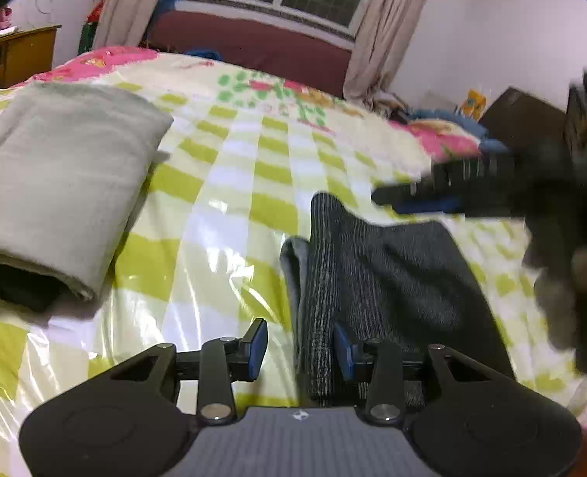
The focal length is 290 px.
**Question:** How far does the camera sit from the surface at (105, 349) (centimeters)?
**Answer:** 15 cm.

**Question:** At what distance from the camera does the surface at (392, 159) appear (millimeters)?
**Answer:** 716 mm.

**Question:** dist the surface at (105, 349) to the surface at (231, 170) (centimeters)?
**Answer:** 26 cm.

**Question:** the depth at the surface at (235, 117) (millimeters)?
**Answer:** 537 mm.

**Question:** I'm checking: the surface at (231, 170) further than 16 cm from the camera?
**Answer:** Yes.

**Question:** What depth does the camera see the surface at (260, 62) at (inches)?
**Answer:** 71 in.

